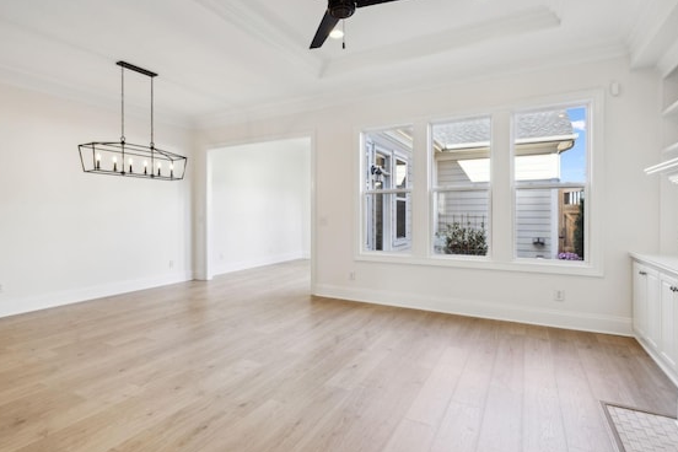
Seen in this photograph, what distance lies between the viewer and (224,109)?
5955mm

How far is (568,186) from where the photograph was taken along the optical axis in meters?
4.02

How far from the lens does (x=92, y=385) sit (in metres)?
2.58

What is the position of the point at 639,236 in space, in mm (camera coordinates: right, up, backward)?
(2943, -98, -3670)

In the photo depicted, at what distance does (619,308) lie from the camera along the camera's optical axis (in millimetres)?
3763

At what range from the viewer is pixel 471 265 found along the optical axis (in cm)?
439

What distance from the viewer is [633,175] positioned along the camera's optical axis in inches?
145

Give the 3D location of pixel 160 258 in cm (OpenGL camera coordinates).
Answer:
(-313, -56, -615)

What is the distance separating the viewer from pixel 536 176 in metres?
4.20

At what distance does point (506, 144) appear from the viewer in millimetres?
4197

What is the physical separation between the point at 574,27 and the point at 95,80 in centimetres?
549

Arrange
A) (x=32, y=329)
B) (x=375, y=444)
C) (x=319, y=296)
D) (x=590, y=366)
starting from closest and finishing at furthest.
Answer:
(x=375, y=444) → (x=590, y=366) → (x=32, y=329) → (x=319, y=296)

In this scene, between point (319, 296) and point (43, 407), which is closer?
point (43, 407)

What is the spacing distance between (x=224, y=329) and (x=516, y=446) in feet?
9.39

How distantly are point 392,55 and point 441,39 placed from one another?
552 millimetres

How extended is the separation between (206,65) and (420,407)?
4149mm

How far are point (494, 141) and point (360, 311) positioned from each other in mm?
2597

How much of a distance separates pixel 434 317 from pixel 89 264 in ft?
15.9

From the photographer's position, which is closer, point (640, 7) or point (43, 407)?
point (43, 407)

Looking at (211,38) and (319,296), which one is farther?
(319,296)

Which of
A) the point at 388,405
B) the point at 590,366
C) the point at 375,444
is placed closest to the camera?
the point at 375,444

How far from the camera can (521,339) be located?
3.63 meters

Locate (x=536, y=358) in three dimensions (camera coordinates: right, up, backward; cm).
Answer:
(168, -113, -318)
